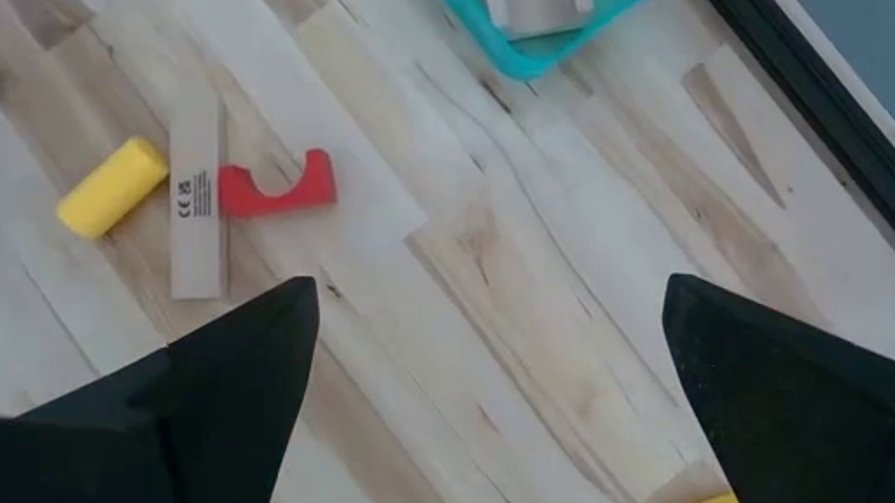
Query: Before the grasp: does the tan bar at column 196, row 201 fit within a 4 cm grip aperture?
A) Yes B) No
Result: A) Yes
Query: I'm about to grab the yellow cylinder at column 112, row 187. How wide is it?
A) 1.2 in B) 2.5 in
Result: A) 1.2 in
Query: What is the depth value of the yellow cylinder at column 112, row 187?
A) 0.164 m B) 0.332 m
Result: B) 0.332 m
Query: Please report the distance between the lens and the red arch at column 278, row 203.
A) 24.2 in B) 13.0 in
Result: B) 13.0 in
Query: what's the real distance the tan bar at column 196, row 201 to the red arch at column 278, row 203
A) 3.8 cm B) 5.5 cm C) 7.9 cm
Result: B) 5.5 cm
